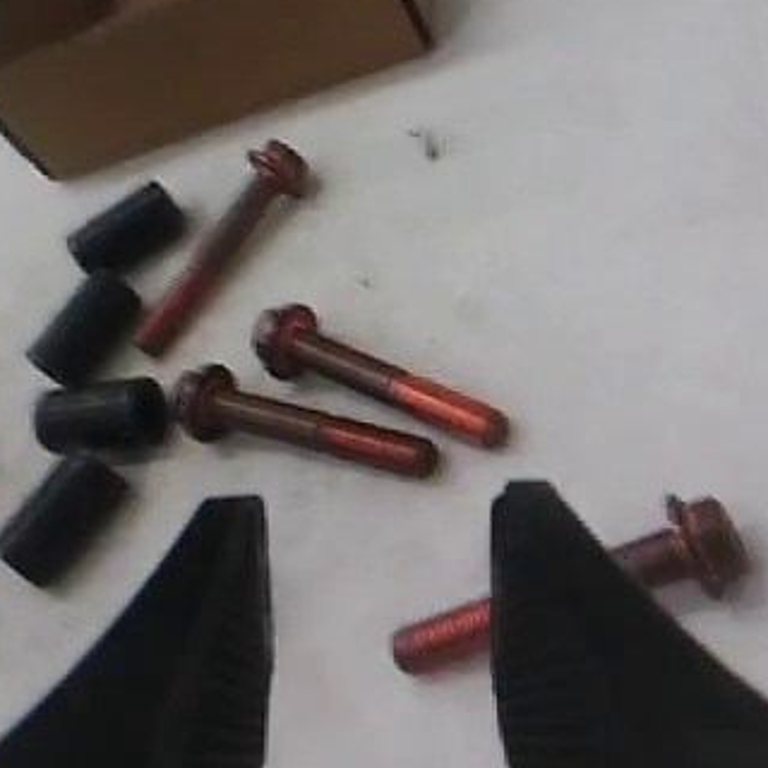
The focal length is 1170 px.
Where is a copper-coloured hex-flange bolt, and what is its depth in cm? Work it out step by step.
Location: (277, 164)
Opposite edges: (135, 335), (294, 152)
Size in the image = √((294 - 135)² + (335 - 152)²) = 242 px
Real size ≈ 7.1 cm
Distance = focal length · real size / size in the image = 1170 · 7.1 / 242 = 34.3 cm
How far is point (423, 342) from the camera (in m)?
0.300
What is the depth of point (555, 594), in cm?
9.6
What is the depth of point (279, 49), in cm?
37.0
